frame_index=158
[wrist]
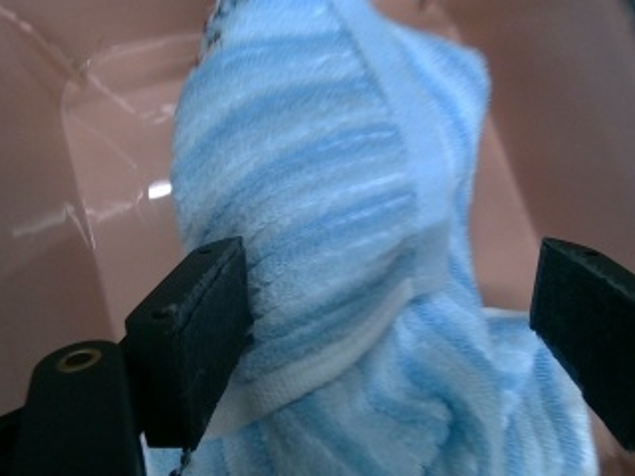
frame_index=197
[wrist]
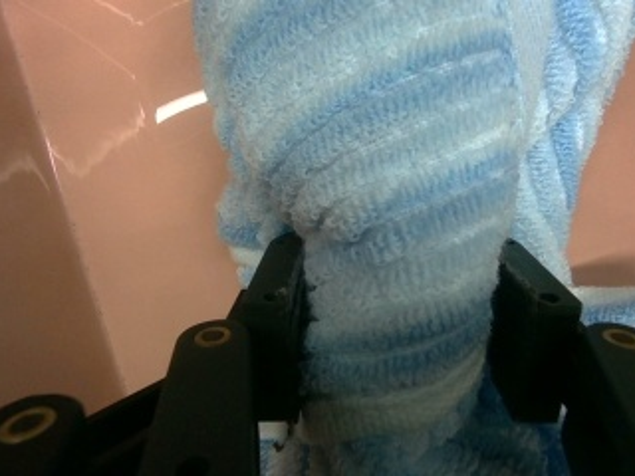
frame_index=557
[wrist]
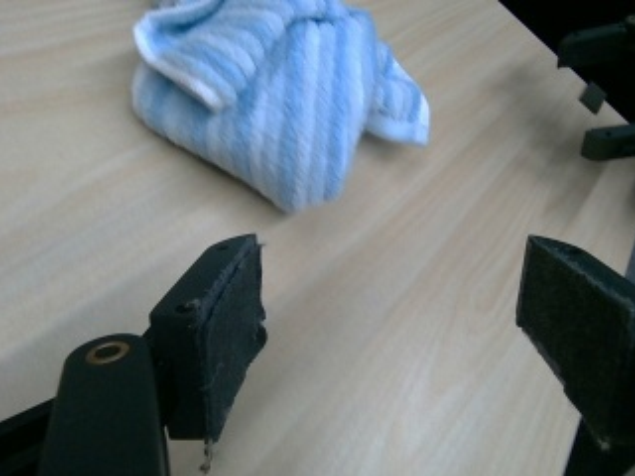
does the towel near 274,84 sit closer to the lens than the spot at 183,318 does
no

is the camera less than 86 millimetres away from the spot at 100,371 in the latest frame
yes

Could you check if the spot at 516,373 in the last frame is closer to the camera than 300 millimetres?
yes

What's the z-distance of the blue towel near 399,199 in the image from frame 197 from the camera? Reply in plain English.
Looks like 70 millimetres.

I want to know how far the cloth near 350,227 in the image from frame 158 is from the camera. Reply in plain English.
It's roughly 91 millimetres from the lens.

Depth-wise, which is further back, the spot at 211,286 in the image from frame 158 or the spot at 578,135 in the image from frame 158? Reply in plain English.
The spot at 578,135 in the image from frame 158 sits farther back.

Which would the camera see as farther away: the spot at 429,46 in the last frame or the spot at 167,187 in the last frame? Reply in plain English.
The more distant is the spot at 429,46 in the last frame.

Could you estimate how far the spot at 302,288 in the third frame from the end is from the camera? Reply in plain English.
Looks like 89 millimetres.

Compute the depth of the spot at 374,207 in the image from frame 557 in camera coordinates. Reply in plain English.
214 millimetres from the camera.

